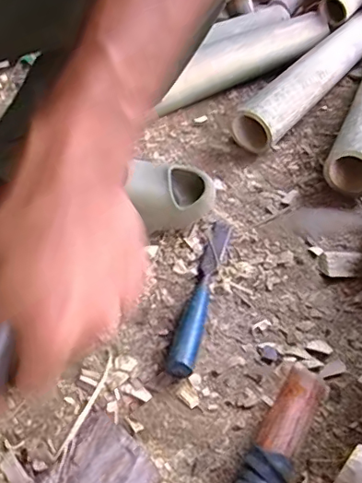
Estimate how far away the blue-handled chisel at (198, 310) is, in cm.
57.0
